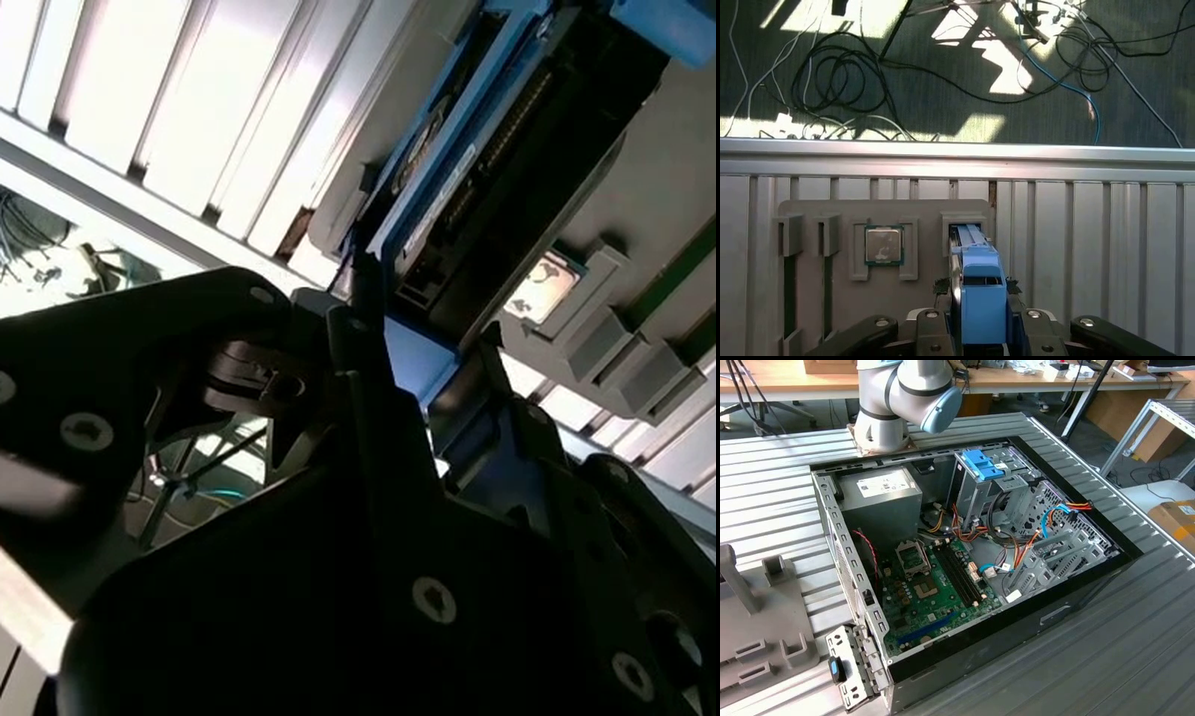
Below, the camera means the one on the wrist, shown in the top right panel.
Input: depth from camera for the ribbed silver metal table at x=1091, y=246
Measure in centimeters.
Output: Depth: 30.0 cm.
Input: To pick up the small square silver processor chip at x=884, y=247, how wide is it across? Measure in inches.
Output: 1.4 in
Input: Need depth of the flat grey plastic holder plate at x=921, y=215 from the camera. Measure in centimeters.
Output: 28.3 cm, roughly.
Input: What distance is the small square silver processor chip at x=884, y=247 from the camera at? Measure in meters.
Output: Roughly 0.272 m.
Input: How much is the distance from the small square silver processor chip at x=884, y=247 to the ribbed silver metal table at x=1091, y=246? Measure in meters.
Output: Around 0.207 m, point to point.
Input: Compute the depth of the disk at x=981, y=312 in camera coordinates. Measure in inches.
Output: Somewhere near 5.1 in.
